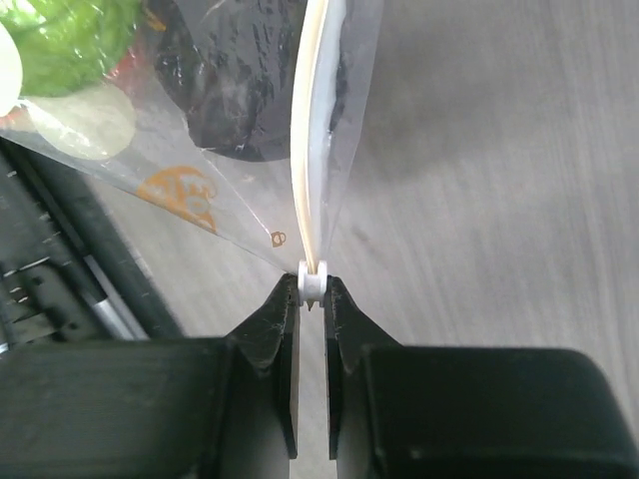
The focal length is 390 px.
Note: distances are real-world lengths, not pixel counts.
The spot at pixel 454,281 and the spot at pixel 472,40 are 14.7 centimetres apart.
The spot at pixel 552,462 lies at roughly 3.0 centimetres from the camera.
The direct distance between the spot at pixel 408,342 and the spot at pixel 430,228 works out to 9.0 centimetres.
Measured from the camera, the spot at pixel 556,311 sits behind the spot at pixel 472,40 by 6.3 centimetres.
